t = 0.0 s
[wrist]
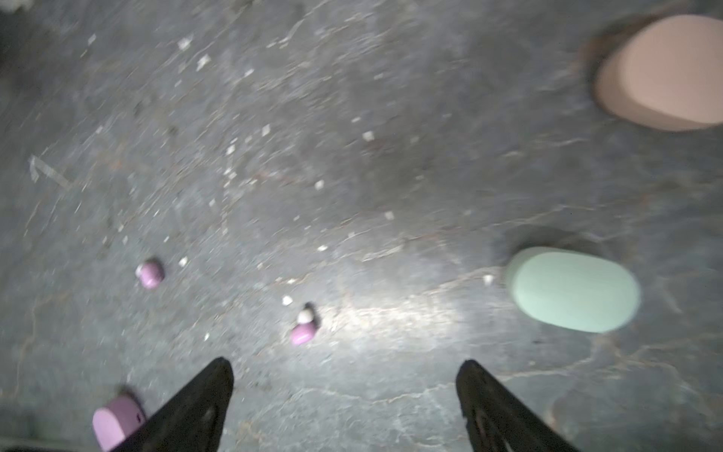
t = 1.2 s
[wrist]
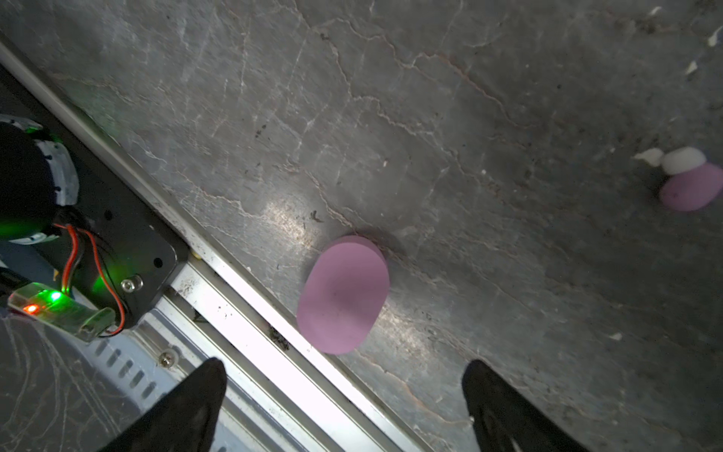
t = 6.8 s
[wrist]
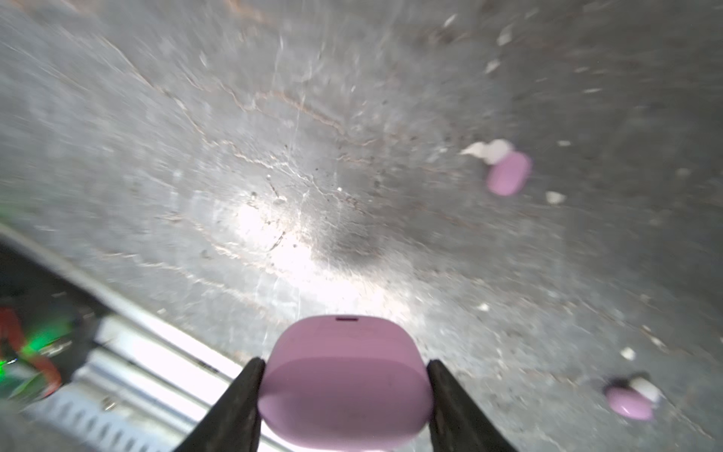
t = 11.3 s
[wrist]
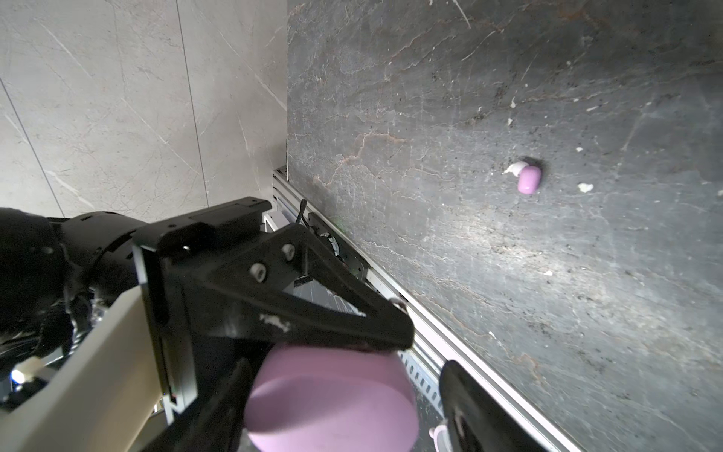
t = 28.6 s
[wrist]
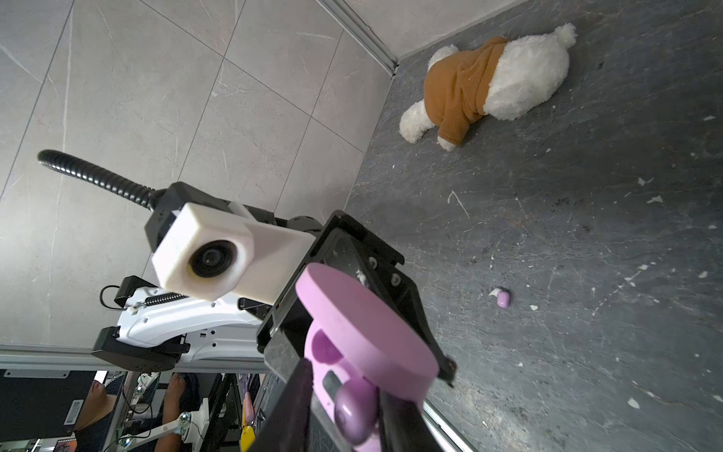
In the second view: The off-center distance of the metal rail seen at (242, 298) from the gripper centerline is 7 cm to the left.
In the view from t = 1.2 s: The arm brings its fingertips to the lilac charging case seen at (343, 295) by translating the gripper 0 cm to the right, 0 cm up and 4 cm forward.
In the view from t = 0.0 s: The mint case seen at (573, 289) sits 14 cm from the camera.
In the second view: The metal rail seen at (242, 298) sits 16 cm from the camera.
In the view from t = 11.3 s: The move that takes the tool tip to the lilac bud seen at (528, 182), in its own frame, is 15 cm to the right, 2 cm up and 14 cm forward.
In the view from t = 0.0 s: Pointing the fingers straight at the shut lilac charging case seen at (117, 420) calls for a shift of 23 cm to the left and 20 cm down.
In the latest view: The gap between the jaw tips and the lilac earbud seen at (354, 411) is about 2 cm.
